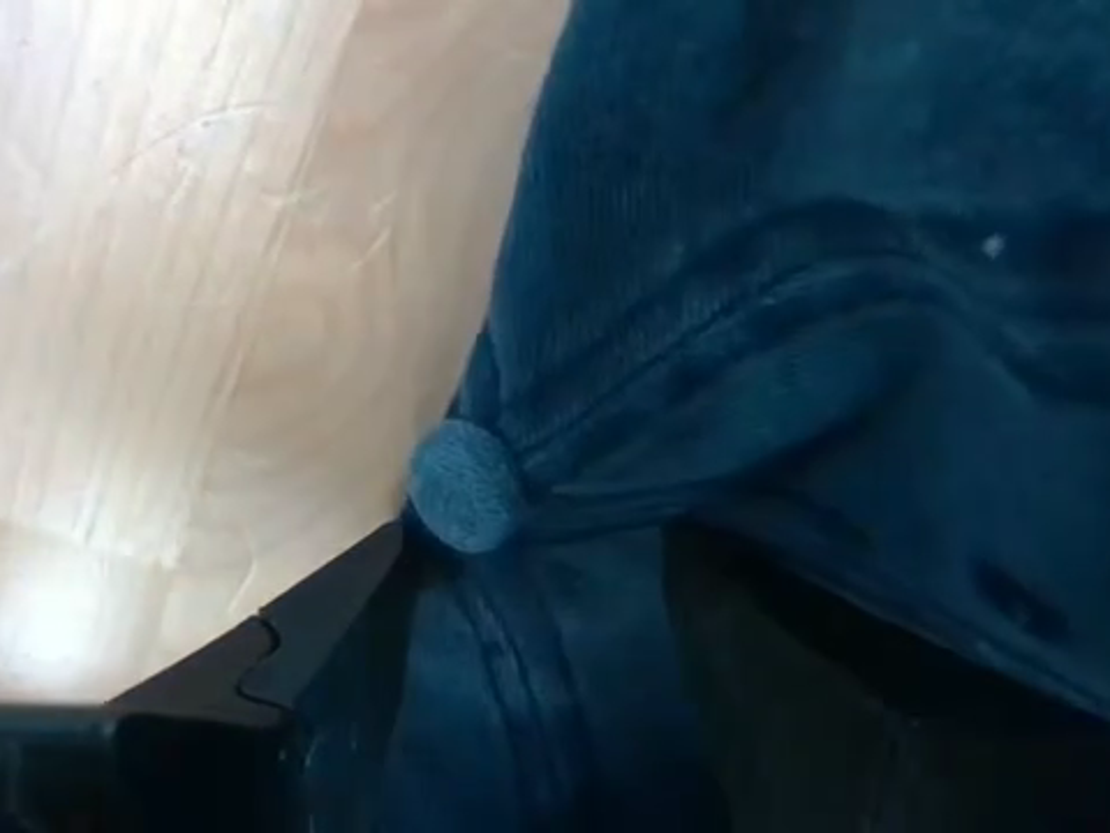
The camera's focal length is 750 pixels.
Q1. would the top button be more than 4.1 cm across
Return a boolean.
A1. False

